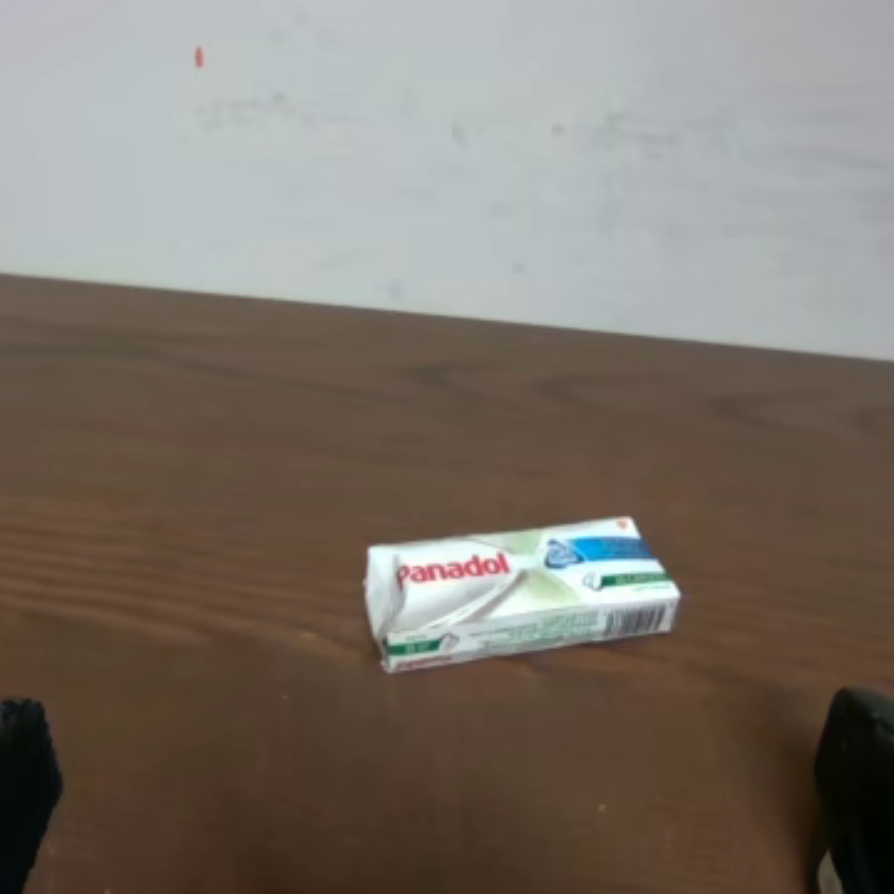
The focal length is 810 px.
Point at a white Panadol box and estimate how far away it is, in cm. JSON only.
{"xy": [525, 592], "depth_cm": 31.9}
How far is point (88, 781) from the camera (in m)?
0.267
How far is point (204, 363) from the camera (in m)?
0.526
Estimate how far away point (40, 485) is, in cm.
40.5
